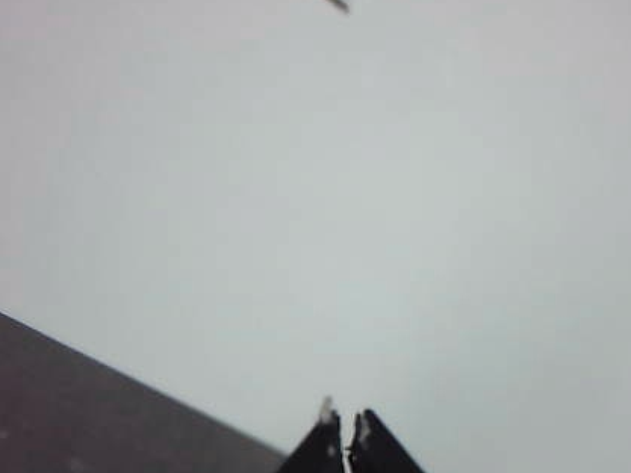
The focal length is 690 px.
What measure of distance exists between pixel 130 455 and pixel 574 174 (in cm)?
58.1

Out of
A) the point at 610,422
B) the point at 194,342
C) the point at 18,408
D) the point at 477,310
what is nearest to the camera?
the point at 18,408

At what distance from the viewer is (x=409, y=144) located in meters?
0.769

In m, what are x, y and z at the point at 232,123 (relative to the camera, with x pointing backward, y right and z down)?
(-0.731, -0.087, -0.118)

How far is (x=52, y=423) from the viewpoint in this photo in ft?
2.024

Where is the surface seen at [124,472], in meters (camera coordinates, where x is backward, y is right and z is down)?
(-0.618, -0.171, 0.212)

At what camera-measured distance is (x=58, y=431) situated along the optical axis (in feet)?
2.009

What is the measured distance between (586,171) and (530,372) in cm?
26.7

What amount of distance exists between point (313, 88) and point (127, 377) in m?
0.382

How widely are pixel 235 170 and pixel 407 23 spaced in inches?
9.43

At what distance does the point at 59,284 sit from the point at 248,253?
0.201 metres

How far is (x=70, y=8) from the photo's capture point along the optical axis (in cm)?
67.8

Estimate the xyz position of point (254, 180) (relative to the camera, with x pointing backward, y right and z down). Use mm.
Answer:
(-750, -65, -60)

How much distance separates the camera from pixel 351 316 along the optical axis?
2.661 feet

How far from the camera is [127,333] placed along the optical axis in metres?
0.770

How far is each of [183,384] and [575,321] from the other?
0.496m

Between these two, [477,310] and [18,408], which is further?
[477,310]

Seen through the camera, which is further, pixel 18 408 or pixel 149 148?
pixel 149 148

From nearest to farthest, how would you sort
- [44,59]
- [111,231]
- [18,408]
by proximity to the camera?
1. [18,408]
2. [44,59]
3. [111,231]

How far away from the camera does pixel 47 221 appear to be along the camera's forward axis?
2.380 ft

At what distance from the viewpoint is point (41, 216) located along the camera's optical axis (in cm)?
72.3

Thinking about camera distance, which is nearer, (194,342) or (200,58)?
(200,58)

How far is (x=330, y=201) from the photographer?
77.1 centimetres
